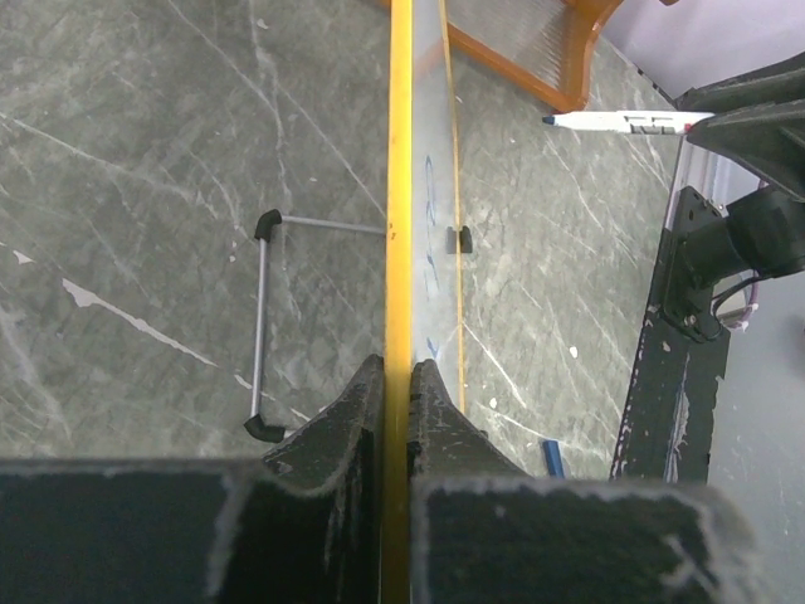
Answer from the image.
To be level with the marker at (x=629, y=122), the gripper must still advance 13.3 centimeters.
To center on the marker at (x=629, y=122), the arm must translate right.
